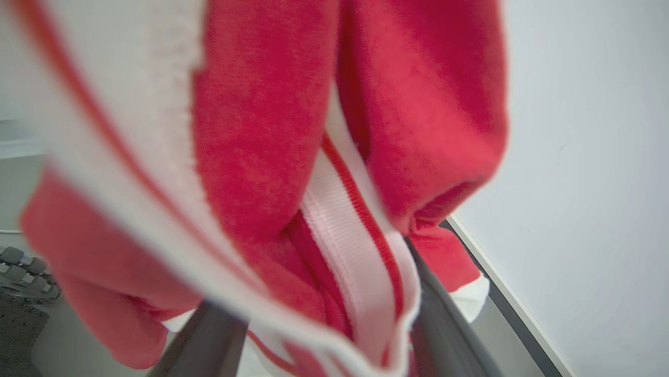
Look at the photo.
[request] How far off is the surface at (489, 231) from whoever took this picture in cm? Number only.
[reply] 69.5
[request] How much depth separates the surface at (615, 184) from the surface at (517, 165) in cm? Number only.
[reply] 16.1
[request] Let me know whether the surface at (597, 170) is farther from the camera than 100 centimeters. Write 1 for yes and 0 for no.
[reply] 0
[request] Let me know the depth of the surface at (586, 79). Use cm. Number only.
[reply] 44.9
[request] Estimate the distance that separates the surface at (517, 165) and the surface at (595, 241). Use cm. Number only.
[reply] 22.1
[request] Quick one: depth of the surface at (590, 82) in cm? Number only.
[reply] 44.3
